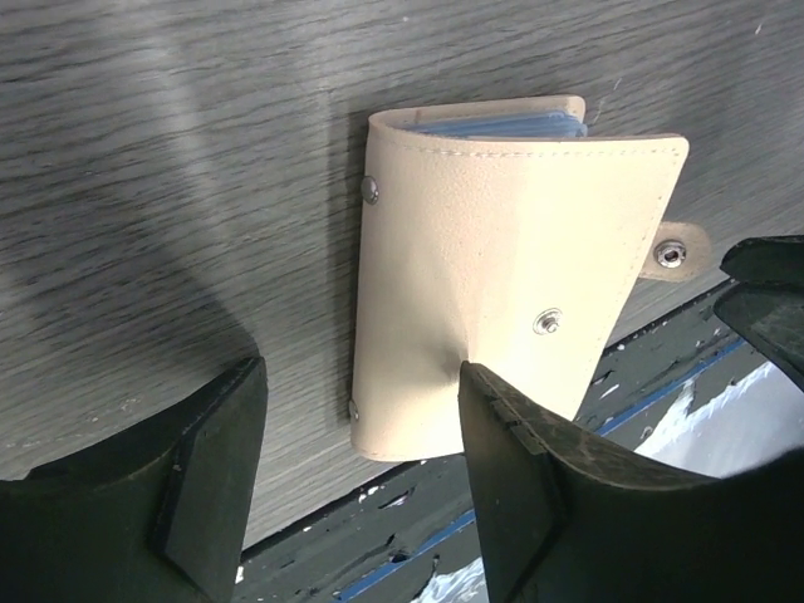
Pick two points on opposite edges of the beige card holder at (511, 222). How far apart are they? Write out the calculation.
True span ≈ 7.7 cm
Edge pixels: (360, 271), (631, 287)
Span in the image = √((631 − 360)² + (287 − 271)²) = 271 px
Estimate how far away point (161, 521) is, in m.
0.075
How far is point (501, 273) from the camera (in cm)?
13.7
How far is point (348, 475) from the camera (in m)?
0.199
